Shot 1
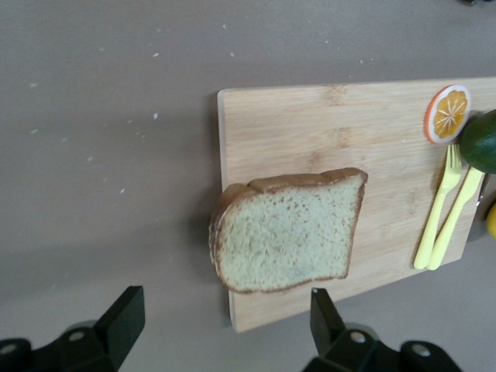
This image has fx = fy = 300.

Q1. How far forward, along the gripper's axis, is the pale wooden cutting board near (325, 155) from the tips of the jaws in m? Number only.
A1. 0.114

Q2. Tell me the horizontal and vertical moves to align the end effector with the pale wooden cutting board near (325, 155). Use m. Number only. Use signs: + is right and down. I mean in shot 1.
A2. 0.080, -0.076

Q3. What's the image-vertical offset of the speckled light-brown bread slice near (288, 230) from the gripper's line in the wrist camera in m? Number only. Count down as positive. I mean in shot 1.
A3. -0.011

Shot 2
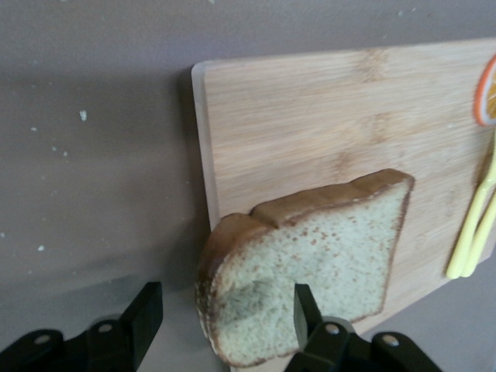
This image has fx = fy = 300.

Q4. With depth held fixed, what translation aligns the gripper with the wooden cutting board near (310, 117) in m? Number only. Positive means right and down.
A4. 0.043, -0.097

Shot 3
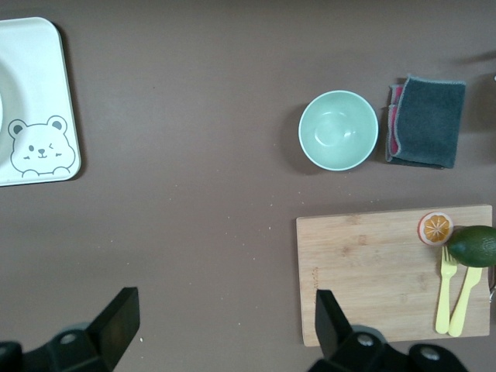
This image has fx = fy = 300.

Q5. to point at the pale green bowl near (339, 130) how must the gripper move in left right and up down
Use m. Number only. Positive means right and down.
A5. 0.160, -0.114

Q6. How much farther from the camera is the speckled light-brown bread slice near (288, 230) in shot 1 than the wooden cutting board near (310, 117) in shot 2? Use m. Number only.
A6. 0.104

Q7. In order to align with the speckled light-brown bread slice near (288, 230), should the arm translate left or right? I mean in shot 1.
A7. right

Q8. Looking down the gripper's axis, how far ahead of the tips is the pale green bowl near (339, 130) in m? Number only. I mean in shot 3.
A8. 0.343

